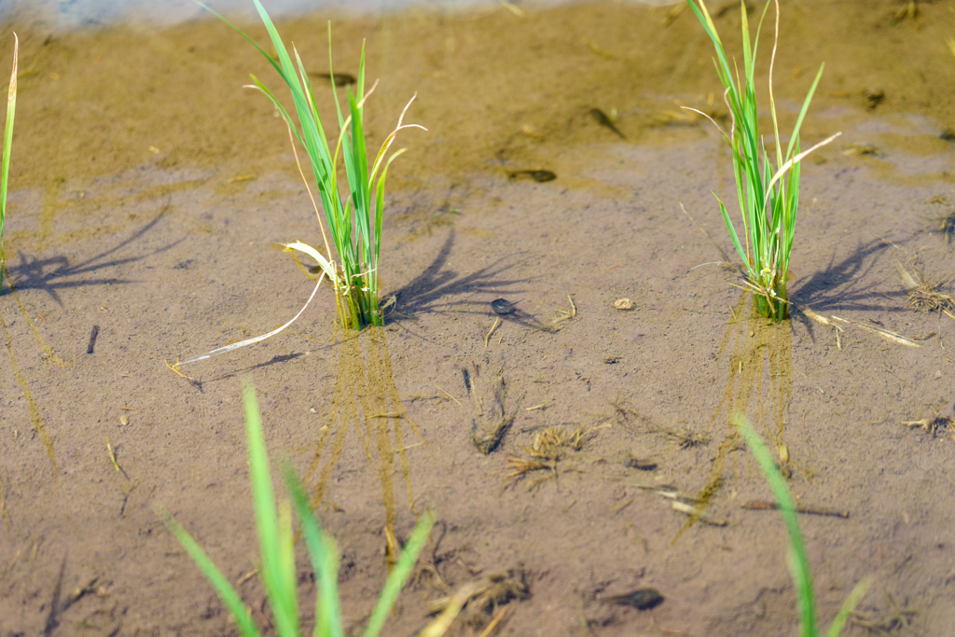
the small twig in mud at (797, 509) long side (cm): 6.3
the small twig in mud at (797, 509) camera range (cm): 49.4
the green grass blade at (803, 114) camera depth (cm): 52.2
